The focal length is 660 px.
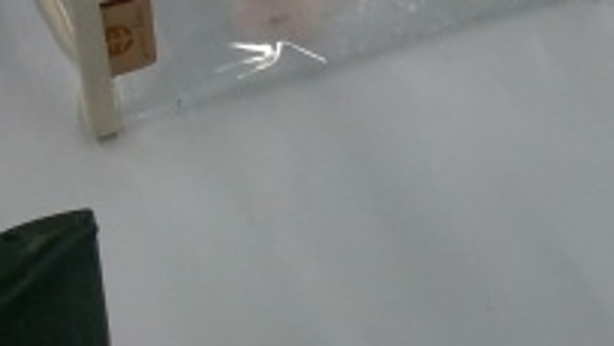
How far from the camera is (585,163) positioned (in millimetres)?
261

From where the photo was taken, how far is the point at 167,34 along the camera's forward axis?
0.29 meters

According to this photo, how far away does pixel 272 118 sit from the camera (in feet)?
0.88

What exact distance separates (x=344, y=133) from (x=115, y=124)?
3.45 inches

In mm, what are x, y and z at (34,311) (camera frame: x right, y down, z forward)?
(-29, 15, 71)

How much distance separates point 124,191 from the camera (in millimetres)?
247

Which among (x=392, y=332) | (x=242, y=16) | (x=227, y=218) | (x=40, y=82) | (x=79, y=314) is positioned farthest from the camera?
(x=242, y=16)

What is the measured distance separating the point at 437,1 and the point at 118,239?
0.18m

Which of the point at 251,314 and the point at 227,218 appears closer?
the point at 251,314

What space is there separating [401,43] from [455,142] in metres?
0.06

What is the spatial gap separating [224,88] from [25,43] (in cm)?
8.6

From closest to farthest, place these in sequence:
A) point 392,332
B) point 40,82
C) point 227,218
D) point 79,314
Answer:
1. point 79,314
2. point 392,332
3. point 227,218
4. point 40,82

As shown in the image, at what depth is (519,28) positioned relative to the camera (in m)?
0.30

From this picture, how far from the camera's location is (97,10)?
211 millimetres

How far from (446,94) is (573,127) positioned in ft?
0.18

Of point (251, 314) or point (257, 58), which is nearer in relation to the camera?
point (251, 314)

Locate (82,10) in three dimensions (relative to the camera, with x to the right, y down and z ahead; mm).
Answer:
(-68, -50, 208)

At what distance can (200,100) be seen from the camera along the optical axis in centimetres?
27.1

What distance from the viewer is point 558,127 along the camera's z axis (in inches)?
10.66

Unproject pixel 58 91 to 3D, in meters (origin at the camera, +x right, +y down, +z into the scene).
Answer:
(-0.098, -0.032, 0.271)

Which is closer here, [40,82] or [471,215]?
[471,215]

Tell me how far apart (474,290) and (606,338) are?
4.9 centimetres

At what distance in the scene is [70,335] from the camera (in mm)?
78
